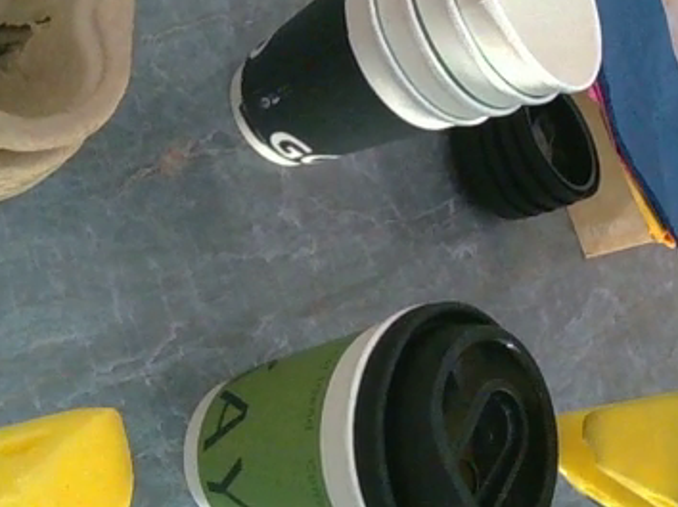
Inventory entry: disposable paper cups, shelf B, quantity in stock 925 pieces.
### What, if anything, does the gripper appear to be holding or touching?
The gripper does not appear to have a grasp on anything, although a green cup with a black lid is positioned between its yellow fingers.

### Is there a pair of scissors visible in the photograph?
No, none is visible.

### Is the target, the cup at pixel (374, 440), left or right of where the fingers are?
Left.

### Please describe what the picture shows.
The picture shows a grey, stone-patterned surface with a lidded green cup between two yellow gripper fingers, a stack of black and white paper cups, a stack of black lids, a moulded brown tray and some coloured material at the right edge.

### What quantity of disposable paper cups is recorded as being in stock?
925 pieces

